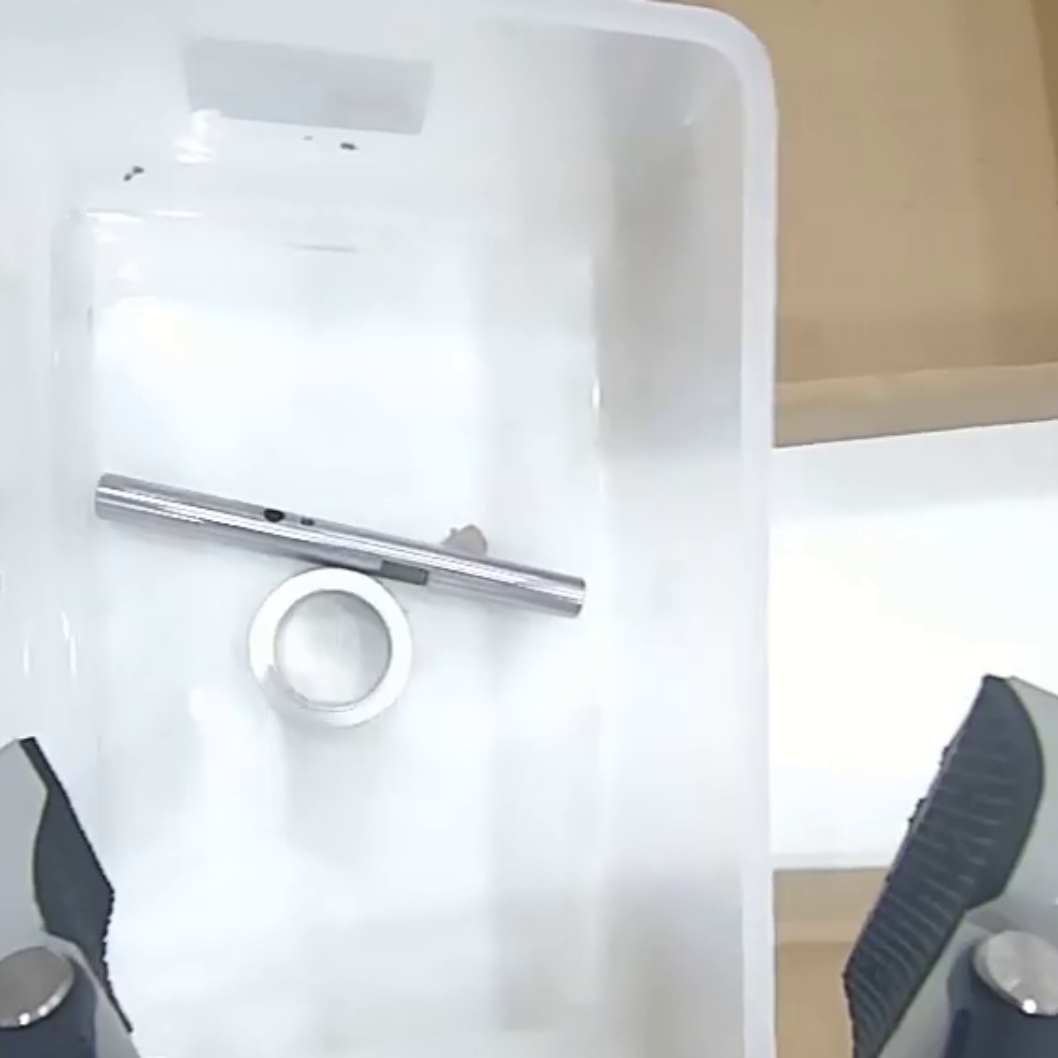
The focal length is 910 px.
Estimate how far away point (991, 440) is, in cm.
35.2
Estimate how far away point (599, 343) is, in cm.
30.5
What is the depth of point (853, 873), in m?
0.329
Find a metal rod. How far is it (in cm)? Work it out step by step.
Location: (193, 513)
Edge pixels: (96, 491), (584, 600)
Span in pixels = sqrt((584 - 96)^2 + (600 - 491)^2) = 500 px
Actual span ≈ 15.5 cm
Distance from the camera = focal length * actual span / span in pixels = 910 * 15.5 / 500 = 28.2 cm
